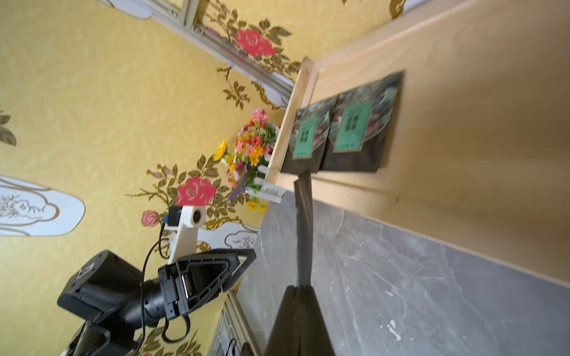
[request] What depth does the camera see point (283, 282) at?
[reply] That's 561 millimeters.
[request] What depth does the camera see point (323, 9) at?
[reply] That's 411 millimeters.
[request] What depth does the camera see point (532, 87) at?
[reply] That's 108 millimeters.
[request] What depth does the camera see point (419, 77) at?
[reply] That's 167 millimeters.
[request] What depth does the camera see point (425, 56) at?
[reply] That's 168 millimeters.
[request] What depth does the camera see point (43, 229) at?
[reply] That's 539 millimeters.
